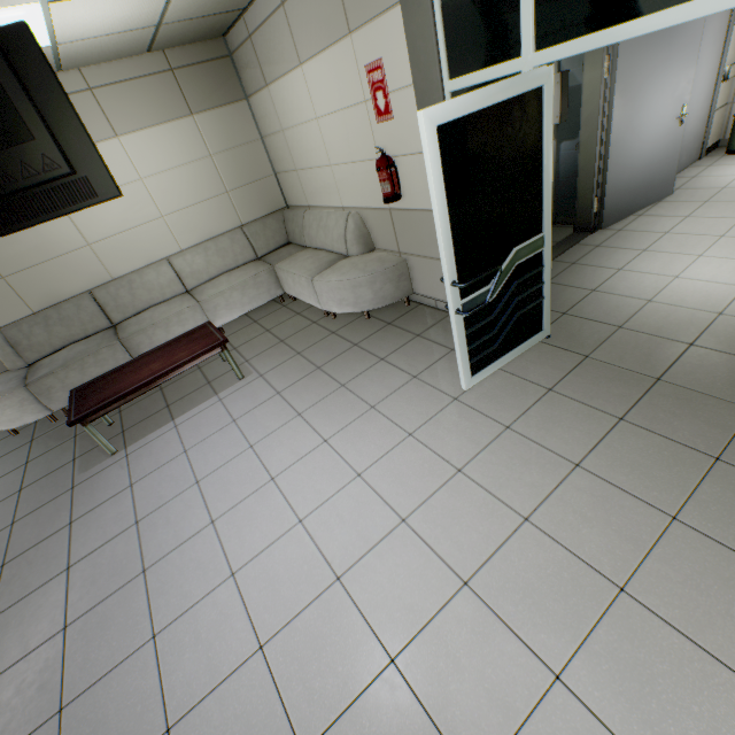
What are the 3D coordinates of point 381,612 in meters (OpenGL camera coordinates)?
(0.07, -1.27, -1.90)

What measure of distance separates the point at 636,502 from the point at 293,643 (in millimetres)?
1971

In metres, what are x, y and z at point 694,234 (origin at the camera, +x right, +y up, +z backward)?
(3.59, 1.46, -4.04)

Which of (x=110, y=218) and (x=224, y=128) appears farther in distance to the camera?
(x=224, y=128)

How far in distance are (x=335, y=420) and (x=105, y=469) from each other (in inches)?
92.0

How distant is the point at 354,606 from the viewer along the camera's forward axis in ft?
6.42

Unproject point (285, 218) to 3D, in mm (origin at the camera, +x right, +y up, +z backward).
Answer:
(-1327, 2403, -5938)

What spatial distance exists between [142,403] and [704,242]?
6.47m

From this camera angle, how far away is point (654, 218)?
4.61m

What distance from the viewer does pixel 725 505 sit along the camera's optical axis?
1.87 m

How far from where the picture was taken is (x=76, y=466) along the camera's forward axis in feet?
12.1

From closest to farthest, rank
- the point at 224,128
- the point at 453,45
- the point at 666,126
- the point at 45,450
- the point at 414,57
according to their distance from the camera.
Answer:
the point at 453,45, the point at 414,57, the point at 45,450, the point at 666,126, the point at 224,128

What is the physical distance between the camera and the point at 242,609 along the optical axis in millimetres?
2107

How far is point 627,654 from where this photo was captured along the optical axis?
153cm

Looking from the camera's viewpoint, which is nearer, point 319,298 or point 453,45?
point 453,45

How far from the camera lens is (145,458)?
11.5 feet

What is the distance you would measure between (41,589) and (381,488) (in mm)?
2518

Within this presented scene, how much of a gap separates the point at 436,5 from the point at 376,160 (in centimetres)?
121

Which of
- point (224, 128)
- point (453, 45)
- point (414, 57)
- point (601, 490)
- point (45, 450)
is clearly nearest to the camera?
point (601, 490)

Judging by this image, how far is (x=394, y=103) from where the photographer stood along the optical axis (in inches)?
128

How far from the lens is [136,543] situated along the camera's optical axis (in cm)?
270

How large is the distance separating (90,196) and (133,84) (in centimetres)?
364

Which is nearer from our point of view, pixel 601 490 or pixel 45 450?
pixel 601 490
